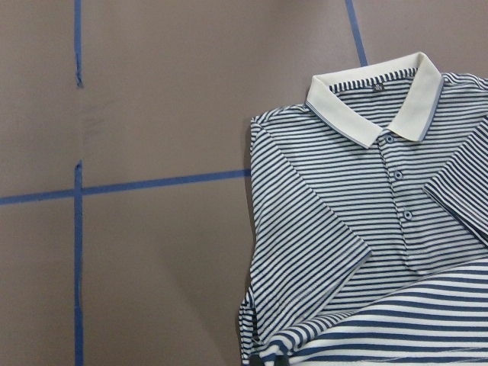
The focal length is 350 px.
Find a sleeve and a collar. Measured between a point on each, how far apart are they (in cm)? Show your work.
Sleeve: pixel (309, 253), depth: about 42.6 cm
Collar: pixel (410, 123), depth: about 46.9 cm
Offset across the image: about 21.6 cm
Depth offset = 46.9 - 42.6 = 4.3 cm
Total distance = sqrt(offset across the image^2 + depth offset^2) = sqrt(21.6^2 + 4.3^2) = 22.0 cm
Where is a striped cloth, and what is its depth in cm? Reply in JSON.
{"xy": [358, 215], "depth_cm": 43.9}
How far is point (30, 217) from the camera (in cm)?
44.1
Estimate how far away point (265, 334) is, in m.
0.403
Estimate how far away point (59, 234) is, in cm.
43.6
